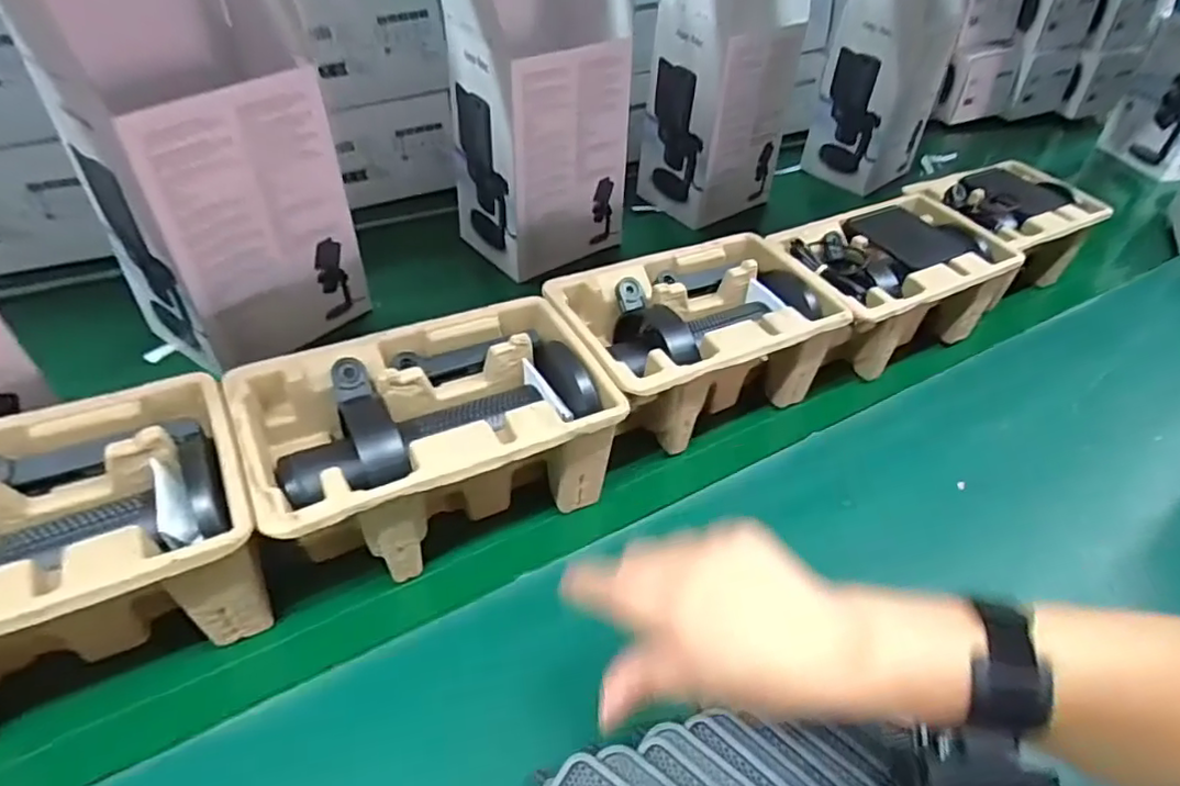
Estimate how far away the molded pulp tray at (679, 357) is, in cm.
58.9
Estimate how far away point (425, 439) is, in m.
0.426
